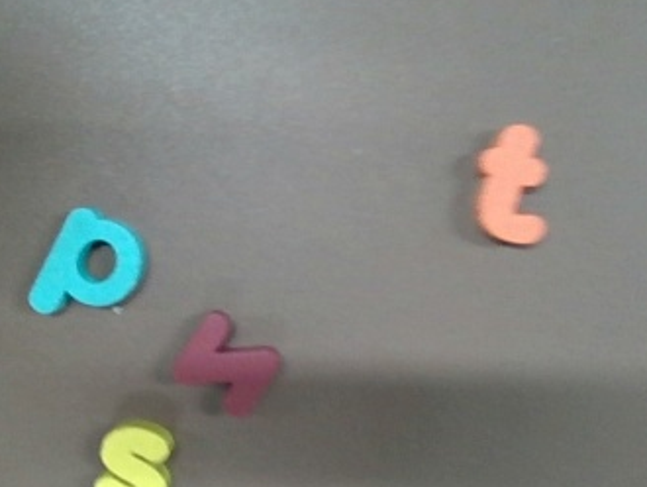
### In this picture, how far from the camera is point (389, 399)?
around 21.6 centimeters

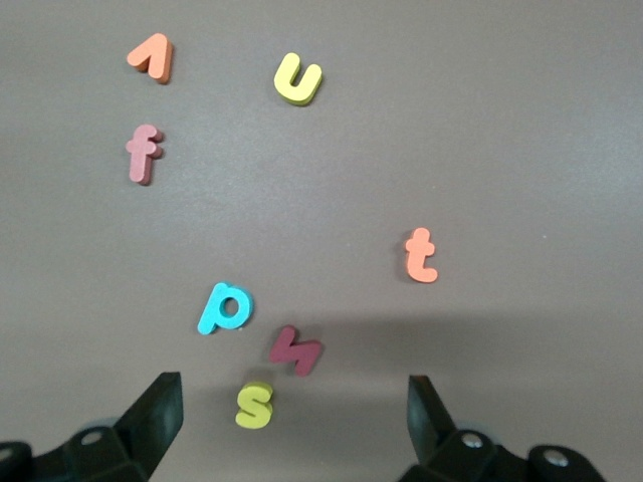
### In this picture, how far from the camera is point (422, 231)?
around 22.2 centimeters

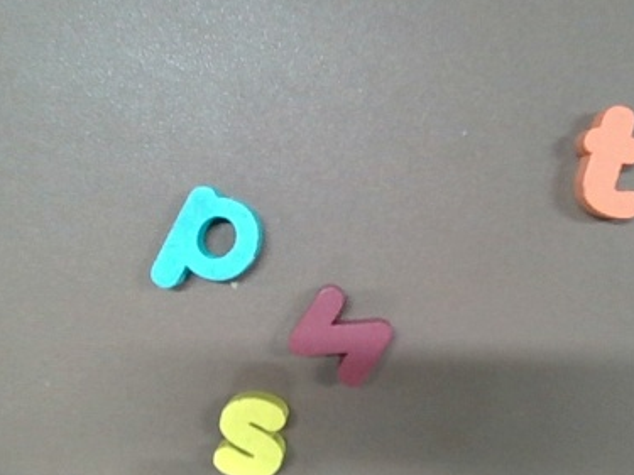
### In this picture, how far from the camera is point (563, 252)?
around 19.1 centimeters

